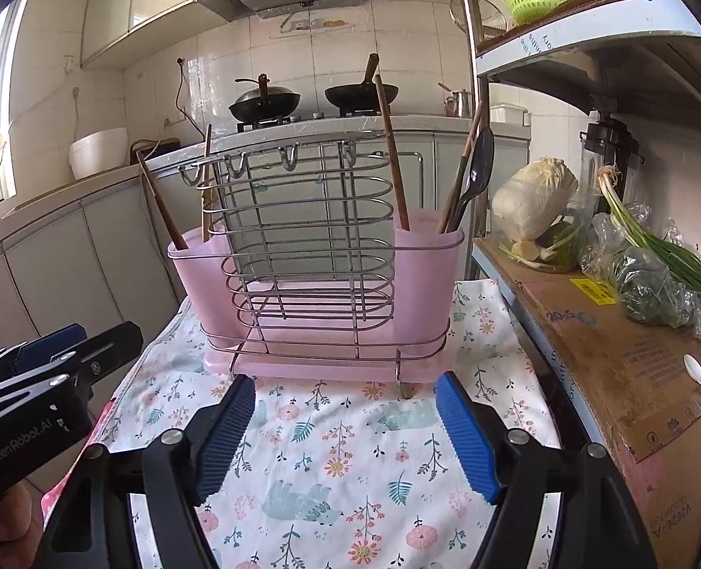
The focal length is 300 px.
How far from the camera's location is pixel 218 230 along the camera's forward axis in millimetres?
275

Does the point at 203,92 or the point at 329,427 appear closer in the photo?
the point at 329,427

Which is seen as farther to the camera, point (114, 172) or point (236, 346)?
point (114, 172)

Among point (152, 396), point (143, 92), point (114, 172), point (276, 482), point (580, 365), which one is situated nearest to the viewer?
point (276, 482)

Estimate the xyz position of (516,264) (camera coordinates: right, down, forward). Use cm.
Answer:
(29.1, -3.8, 46.6)

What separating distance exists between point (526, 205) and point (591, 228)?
5.46 inches

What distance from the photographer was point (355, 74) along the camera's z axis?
1.27 meters

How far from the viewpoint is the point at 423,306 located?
248 mm

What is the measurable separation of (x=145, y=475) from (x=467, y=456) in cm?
9.7

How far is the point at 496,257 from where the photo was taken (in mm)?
499

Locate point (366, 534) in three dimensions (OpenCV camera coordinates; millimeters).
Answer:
(13, 187, 165)

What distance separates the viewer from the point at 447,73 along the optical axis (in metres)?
1.23

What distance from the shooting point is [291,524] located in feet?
0.57

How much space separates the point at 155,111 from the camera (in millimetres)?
1310

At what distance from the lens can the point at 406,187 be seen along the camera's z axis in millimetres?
1020

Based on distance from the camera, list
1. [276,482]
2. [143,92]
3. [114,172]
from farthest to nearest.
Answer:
[143,92], [114,172], [276,482]

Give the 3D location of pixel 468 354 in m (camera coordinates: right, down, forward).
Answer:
(0.137, 0.080, 0.321)

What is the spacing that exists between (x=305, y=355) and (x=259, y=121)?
1216 mm

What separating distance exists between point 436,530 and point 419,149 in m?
1.04

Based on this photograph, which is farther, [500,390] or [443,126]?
[443,126]

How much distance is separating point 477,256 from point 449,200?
1.284ft

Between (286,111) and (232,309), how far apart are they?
1174mm

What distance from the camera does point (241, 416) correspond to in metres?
0.10
